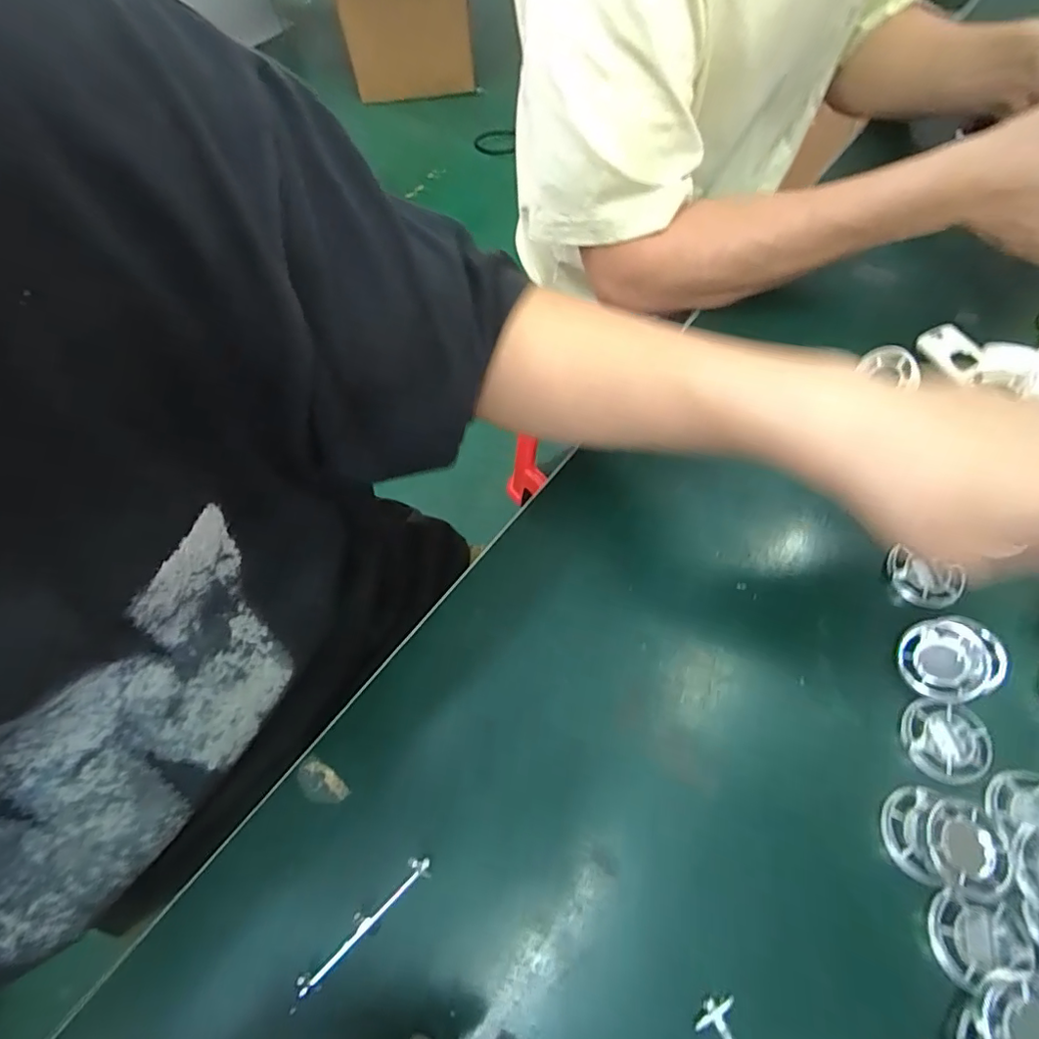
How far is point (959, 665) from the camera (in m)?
0.284
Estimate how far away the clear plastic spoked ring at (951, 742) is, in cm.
27.7
